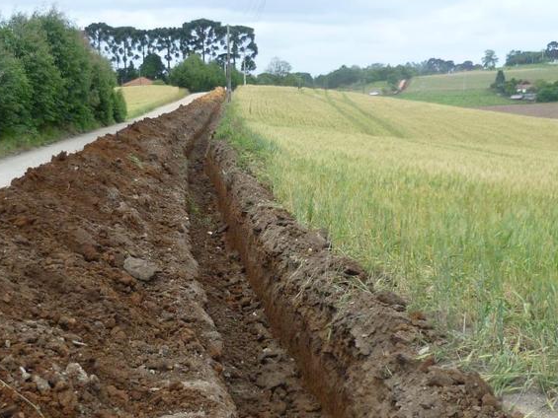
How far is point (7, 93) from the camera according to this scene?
20030mm

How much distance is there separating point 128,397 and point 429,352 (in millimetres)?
1714

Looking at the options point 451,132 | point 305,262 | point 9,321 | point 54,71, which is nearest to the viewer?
point 9,321

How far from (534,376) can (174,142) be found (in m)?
16.4

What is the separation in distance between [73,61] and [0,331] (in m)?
25.2

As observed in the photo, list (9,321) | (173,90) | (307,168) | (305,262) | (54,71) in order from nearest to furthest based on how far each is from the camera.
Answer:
1. (9,321)
2. (305,262)
3. (307,168)
4. (54,71)
5. (173,90)

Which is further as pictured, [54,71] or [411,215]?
[54,71]

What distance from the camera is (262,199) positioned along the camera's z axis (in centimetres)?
903

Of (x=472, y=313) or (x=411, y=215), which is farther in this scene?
(x=411, y=215)

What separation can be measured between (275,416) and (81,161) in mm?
5999

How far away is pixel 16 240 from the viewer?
567 centimetres

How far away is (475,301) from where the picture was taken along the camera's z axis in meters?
4.65

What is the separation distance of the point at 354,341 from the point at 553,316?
1.25 metres

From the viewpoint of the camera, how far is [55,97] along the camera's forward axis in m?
25.8

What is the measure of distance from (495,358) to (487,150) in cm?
2768

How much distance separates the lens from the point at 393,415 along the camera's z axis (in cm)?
391

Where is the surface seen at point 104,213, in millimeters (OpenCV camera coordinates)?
(-1910, 48, 7749)

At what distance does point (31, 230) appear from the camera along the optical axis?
20.2ft

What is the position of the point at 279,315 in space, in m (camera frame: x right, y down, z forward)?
(0.01, 0.95, 6.41)

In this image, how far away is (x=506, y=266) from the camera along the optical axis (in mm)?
4846

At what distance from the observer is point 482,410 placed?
3.51m

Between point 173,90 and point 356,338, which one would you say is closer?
point 356,338

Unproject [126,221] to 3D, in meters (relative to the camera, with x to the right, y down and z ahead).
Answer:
(-1.68, 0.14, 7.87)
